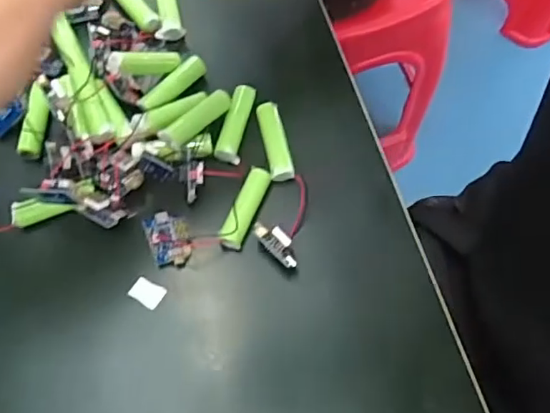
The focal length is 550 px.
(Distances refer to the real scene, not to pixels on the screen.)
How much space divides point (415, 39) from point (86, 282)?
2.015 feet

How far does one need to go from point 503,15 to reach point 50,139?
1.27m

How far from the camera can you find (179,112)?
34.6 centimetres

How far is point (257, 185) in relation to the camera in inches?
13.18

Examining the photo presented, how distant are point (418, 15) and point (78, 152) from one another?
62.9 cm

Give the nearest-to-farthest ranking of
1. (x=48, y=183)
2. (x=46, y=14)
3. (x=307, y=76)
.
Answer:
(x=46, y=14)
(x=48, y=183)
(x=307, y=76)

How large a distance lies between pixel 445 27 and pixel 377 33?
131 millimetres

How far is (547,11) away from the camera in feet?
4.30

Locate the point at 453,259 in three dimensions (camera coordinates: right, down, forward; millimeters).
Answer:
(151, 45, 475)

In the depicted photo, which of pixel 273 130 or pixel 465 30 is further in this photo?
pixel 465 30

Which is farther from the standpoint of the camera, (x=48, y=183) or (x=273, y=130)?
(x=273, y=130)

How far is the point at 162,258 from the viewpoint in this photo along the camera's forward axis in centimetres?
31.8

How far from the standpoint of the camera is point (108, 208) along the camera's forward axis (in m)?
0.31

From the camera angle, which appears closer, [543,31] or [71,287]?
[71,287]

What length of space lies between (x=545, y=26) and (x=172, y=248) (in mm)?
1322

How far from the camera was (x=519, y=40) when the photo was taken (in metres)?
1.38

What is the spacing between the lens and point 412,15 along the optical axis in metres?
0.80

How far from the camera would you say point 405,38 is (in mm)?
823

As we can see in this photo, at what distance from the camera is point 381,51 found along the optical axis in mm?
818

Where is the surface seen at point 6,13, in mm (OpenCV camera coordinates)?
(-85, -61, 169)

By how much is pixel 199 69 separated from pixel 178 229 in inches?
4.49

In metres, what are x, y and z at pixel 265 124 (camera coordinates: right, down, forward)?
(-0.006, -0.053, 0.356)

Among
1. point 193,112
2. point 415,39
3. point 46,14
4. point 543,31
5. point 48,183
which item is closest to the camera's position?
point 46,14
